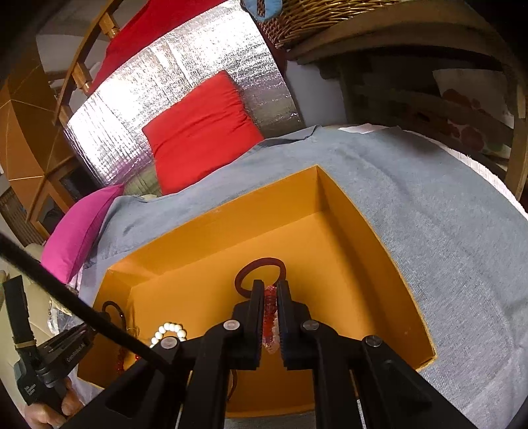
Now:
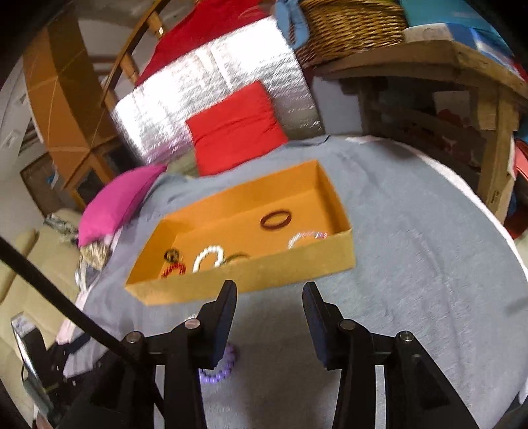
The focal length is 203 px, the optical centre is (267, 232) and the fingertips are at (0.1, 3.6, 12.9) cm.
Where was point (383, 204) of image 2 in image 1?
[430, 233]
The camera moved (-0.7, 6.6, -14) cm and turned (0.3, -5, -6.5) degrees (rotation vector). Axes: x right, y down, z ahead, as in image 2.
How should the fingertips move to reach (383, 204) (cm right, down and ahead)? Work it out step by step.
In image 1: (430, 233)
Lens distortion: too large to triangulate
Estimated depth ~ 27.8 cm
Right of the camera ~ 18.0 cm
Down from the camera ~ -4.5 cm
Offset = (right, down, depth) - fingertips = (18.0, -4.5, 27.8) - (0.1, 3.6, 12.9) = (17.9, -8.1, 14.9) cm
Would the fingertips close on that exact spot? no
